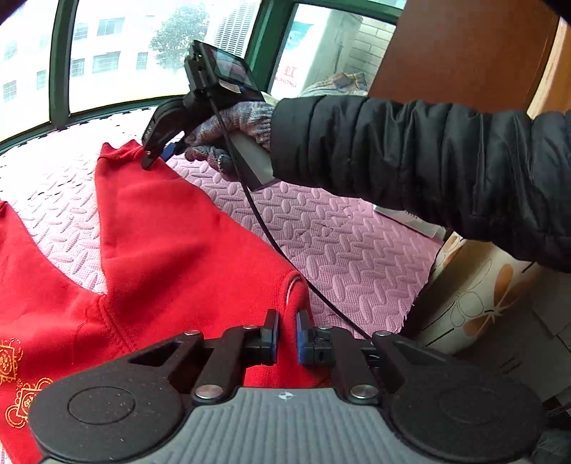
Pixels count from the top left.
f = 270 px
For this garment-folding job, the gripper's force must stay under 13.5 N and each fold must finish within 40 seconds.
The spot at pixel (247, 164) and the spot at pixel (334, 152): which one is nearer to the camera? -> spot at pixel (334, 152)
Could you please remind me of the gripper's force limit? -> The gripper's force must stay under 13.5 N.
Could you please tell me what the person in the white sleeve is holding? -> The sleeve is actually black, and the person is holding a dark hand-held gripper with a cable.
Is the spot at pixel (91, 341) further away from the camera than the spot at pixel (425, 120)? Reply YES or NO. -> NO.
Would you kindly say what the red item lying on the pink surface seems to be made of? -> Fabric
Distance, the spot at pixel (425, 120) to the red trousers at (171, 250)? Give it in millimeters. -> 258
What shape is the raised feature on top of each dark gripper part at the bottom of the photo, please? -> Round, like a disc
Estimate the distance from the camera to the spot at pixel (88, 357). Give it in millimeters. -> 145
